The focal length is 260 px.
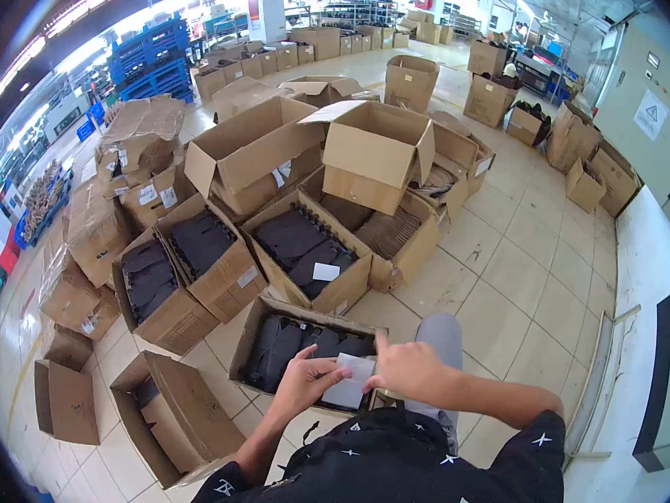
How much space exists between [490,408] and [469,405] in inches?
1.41

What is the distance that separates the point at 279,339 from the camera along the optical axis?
778 mm

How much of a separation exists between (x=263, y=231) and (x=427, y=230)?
2.265 ft

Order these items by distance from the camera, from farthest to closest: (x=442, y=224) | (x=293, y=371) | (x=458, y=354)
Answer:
(x=442, y=224), (x=458, y=354), (x=293, y=371)

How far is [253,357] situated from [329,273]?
1.311ft

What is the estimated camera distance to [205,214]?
110.5 cm

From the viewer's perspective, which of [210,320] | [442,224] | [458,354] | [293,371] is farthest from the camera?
[442,224]

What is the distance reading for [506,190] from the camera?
1532 millimetres

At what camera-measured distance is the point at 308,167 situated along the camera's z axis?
3.934 feet

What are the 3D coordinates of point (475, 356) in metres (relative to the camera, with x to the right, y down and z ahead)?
(0.627, 0.471, 0.959)

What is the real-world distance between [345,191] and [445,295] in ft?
2.211

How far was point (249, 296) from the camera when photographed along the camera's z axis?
1.109 m

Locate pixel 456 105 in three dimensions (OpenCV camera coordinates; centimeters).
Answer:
(134.8, -167.9, 234.3)

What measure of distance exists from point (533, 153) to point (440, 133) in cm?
162.3

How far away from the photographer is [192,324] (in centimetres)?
96.5

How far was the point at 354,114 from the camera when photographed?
92.7 cm

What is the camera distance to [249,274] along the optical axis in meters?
1.037

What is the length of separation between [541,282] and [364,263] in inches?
43.97

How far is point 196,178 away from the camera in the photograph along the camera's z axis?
2.939ft

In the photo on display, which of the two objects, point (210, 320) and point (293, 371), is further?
point (210, 320)

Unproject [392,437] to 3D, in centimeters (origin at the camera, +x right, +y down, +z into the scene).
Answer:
(10.8, 36.5, 40.0)

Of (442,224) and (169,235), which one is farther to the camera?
(442,224)

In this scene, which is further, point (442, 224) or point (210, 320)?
point (442, 224)
